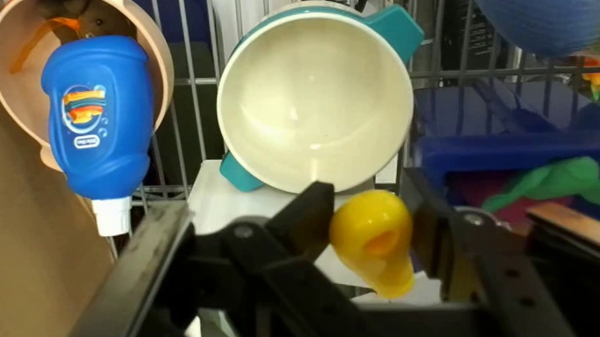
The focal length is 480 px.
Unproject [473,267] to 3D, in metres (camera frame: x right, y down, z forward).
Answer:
(0.036, 0.021, 0.101)

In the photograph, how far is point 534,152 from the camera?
0.224 m

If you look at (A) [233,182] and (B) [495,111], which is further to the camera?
(A) [233,182]

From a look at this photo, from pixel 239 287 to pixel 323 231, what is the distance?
1.09 inches

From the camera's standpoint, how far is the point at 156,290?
0.312ft

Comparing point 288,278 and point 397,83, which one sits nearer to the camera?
point 288,278

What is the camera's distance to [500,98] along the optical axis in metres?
0.308

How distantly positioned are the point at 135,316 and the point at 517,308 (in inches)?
2.73

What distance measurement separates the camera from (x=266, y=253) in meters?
0.112

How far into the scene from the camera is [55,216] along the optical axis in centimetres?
38.3

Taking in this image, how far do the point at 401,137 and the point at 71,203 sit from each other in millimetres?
281

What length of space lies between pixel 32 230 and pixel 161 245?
0.307 m

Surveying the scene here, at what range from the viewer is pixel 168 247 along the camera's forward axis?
108mm

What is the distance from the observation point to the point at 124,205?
0.995 feet

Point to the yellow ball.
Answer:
[371,223]

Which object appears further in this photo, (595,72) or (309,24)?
(595,72)

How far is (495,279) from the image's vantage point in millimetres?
97

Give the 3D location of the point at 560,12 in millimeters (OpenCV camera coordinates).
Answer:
(145, -87, 268)

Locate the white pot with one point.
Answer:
(316, 99)
